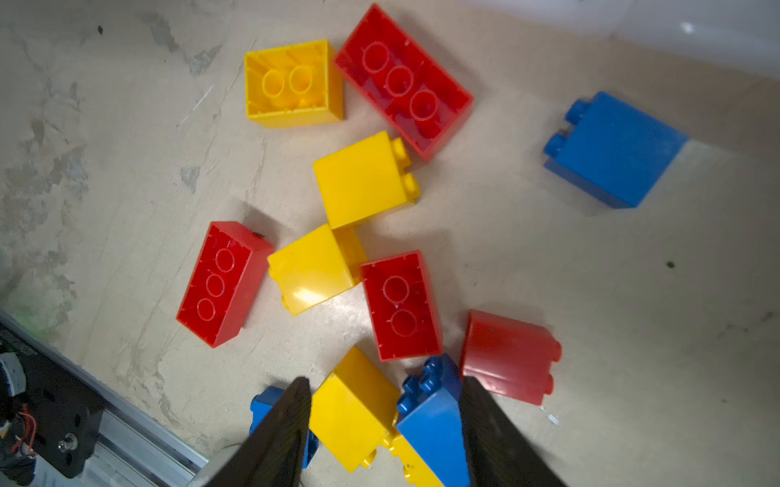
Sweeping across the picture rightward, which of the blue lego located at (618, 149) or the yellow lego located at (364, 181) gets touched first?
The yellow lego.
When shrinking the frame from the right edge only, which survives the crop longest, the blue lego located at (618, 149) or the yellow lego located at (364, 181)?
The yellow lego.
